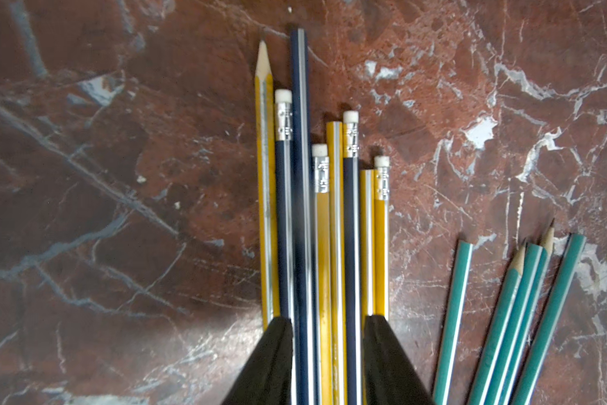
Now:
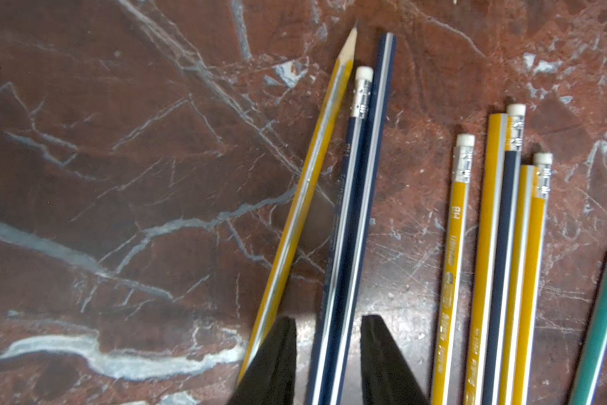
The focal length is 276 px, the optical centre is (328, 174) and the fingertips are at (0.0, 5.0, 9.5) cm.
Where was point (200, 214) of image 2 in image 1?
out of view
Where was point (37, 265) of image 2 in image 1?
out of view
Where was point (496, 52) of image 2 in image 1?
[338, 60]
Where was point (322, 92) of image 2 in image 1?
[145, 109]
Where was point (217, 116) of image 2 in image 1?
[6, 145]
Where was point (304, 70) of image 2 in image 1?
[120, 86]
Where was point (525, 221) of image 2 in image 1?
[369, 223]
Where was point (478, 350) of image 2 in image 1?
[337, 355]
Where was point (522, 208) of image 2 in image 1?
[364, 211]
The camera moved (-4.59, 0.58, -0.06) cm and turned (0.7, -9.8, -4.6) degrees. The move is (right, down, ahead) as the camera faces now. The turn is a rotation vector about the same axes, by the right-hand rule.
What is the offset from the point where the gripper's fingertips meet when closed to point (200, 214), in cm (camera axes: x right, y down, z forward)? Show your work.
In image 1: out of view, so can't triangulate
Estimated depth ≈ 11.2 cm
Right of the camera = (x - centre x) · depth / focal length = (200 - 328) · 11.2 / 276 = -5.2 cm
Down from the camera = (y - centre y) · depth / focal length = (214 - 174) · 11.2 / 276 = 1.6 cm
From the fingertips = (right, down, depth) - fingertips = (-5.2, 1.6, 11.2) - (0.0, 5.0, 9.5) = (-5.2, -3.4, 1.7) cm
Would closing now pinch that exact spot? no
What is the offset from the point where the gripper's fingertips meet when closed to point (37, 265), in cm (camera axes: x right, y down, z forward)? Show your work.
In image 1: out of view, so can't triangulate
Estimated depth ≈ 10.7 cm
Right of the camera ≈ -11.3 cm
Down from the camera ≈ 3.3 cm
From the fingertips = (right, down, depth) - fingertips = (-11.3, 3.3, 10.7) - (0.0, 5.0, 9.5) = (-11.3, -1.7, 1.2) cm
Would closing now pinch that exact spot? no
